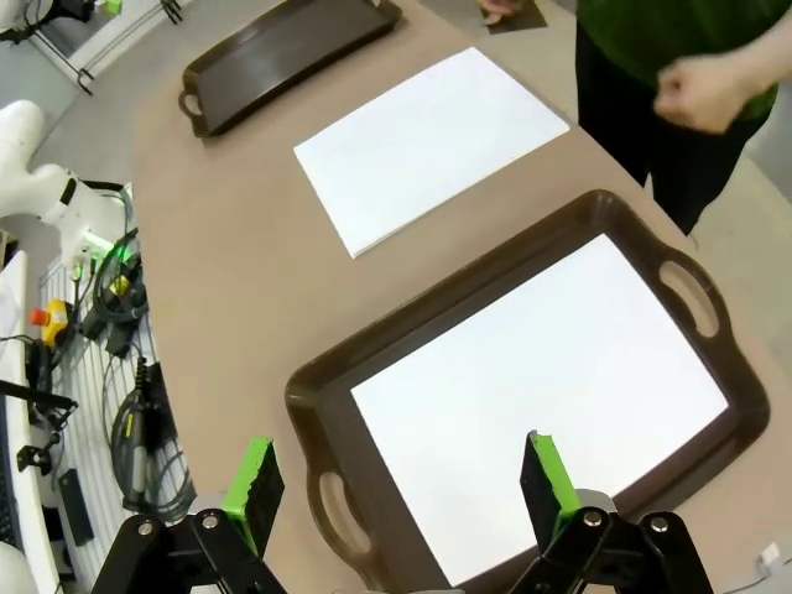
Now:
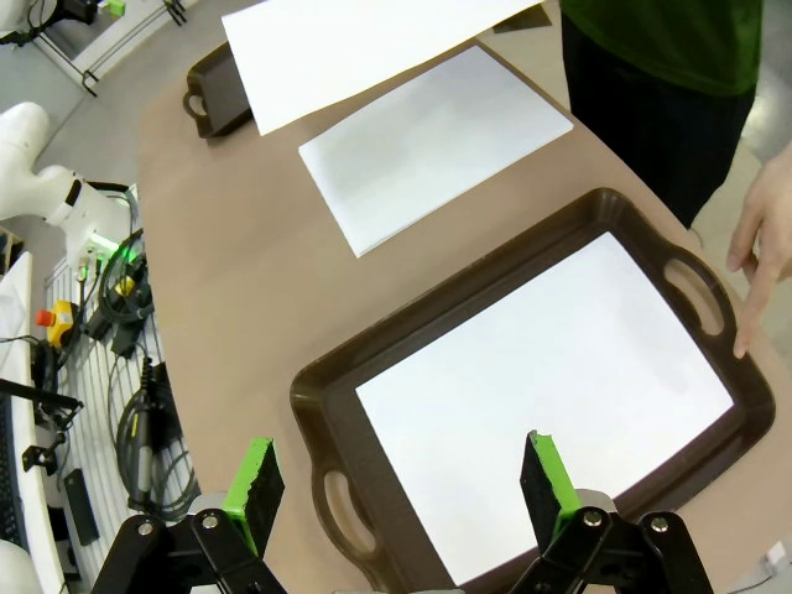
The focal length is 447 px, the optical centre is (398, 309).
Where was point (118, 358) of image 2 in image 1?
[112, 357]
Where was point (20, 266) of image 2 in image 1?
[15, 265]
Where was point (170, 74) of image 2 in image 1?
[165, 73]
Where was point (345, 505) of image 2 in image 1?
[341, 506]
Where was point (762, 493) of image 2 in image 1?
[757, 494]
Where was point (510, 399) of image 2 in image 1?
[506, 400]
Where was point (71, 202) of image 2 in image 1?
[66, 201]
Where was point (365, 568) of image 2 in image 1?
[360, 569]
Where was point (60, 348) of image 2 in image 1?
[54, 347]
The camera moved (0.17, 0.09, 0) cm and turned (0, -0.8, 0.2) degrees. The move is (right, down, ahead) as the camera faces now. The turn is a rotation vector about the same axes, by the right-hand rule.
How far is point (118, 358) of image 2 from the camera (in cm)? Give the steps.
Same point in image 1: (112, 357)
Lens distortion: too large to triangulate
Estimated depth ≈ 76.0 cm
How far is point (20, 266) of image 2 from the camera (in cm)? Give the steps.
Same point in image 1: (15, 265)
Lens distortion: too large to triangulate
Estimated depth ≈ 96.4 cm
